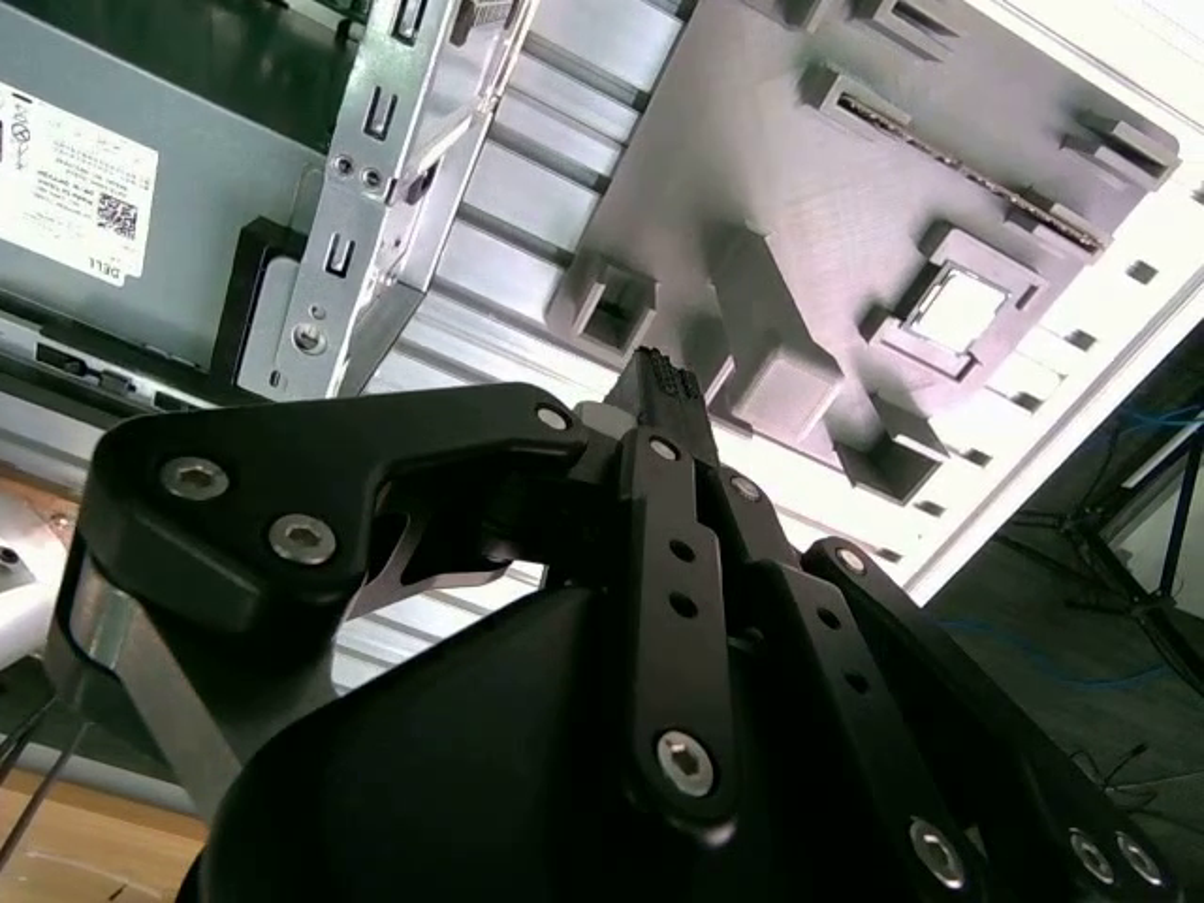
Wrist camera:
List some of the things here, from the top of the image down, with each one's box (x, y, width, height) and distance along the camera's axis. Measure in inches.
- silver metal computer case: [0, 0, 536, 404]; 7.8 in
- gray plastic panel: [583, 2, 593, 465]; 12.9 in
- black tripod stand: [995, 429, 209, 267]; 51.2 in
- blue cable: [941, 619, 231, 71]; 65.5 in

